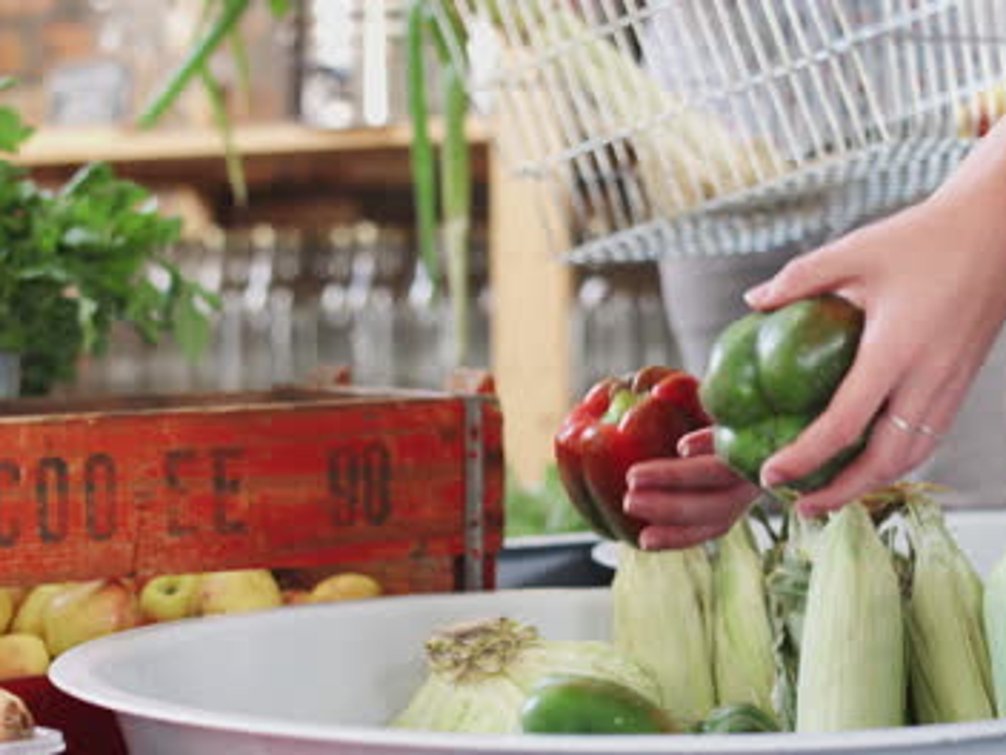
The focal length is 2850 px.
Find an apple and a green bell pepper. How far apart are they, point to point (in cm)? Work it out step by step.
Apple: pixel (90, 613), depth: about 185.0 cm
Green bell pepper: pixel (778, 381), depth: about 147.2 cm
Gap across the image: about 43.6 cm
Depth gap = 185.0 - 147.2 = 37.8 cm
Total distance = sqrt(gap across the image^2 + depth gap^2) = sqrt(43.6^2 + 37.8^2) = 57.7 cm
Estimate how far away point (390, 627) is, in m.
1.805
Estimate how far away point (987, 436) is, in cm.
241.6
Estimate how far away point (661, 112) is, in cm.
199.0
